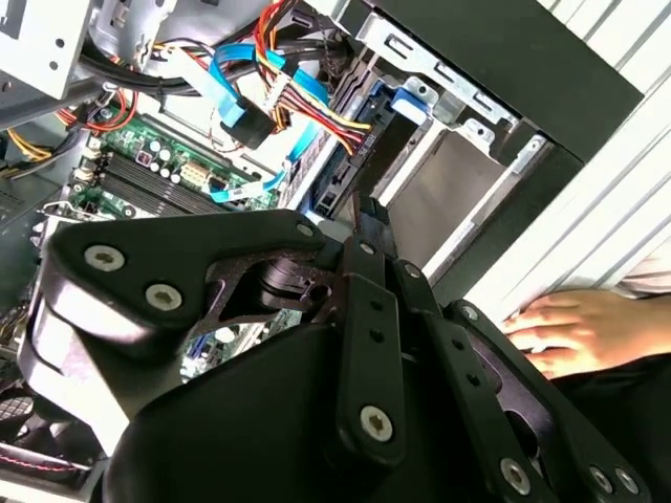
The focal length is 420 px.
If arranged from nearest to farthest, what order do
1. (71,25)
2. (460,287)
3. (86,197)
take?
(71,25)
(460,287)
(86,197)

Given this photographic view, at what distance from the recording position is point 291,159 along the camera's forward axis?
288 millimetres

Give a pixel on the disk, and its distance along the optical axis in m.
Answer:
[343, 175], 0.215 m

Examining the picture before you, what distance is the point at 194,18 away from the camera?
0.308 meters

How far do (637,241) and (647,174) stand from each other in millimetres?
73

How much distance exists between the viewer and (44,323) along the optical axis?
0.071 m

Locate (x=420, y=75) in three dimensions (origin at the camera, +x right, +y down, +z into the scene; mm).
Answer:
(40, -80, 189)

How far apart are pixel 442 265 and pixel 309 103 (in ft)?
0.359

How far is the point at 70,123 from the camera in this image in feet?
0.966

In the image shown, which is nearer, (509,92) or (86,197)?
(509,92)

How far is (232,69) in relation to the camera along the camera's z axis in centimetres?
27.1

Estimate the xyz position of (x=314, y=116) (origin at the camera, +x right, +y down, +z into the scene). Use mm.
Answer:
(-10, -63, 197)

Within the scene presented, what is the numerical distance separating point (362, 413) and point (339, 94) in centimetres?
24.2

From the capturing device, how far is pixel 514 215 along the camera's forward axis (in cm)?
20.7

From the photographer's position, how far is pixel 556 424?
9.1cm

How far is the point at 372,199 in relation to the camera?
160mm

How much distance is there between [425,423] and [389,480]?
0.017m

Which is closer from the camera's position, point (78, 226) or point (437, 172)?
point (78, 226)
